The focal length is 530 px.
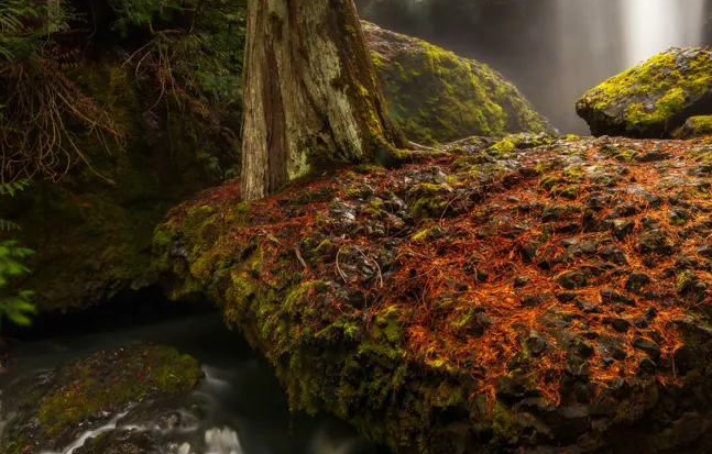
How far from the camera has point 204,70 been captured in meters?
5.78

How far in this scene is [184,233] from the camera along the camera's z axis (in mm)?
4759

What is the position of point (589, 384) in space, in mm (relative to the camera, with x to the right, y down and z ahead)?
(945, 627, 2139)

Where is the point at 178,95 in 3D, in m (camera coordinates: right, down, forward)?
(-1.96, -1.49, 5.89)

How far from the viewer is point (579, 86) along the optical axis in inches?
638

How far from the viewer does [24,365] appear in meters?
4.91

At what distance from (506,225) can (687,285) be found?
3.29ft

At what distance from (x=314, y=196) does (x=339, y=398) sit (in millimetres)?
1717

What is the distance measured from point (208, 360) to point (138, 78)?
3141mm

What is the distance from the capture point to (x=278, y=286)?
339 cm

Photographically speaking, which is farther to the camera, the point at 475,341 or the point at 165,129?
the point at 165,129

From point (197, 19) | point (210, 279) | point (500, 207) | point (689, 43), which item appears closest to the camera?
point (500, 207)

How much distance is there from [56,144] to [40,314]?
1.64 meters

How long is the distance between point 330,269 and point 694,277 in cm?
194

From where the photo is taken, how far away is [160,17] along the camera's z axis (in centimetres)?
608

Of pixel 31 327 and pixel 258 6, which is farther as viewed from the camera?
pixel 31 327

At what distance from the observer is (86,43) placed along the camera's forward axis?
579 cm

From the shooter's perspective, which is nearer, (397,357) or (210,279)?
(397,357)

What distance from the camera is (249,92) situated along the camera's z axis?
15.0ft

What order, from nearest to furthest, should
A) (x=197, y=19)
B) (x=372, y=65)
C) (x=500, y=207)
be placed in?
(x=500, y=207), (x=372, y=65), (x=197, y=19)

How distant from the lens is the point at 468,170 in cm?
407

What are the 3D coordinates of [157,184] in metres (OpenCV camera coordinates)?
(-2.17, -0.49, 5.88)

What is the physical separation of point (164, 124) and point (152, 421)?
331 cm
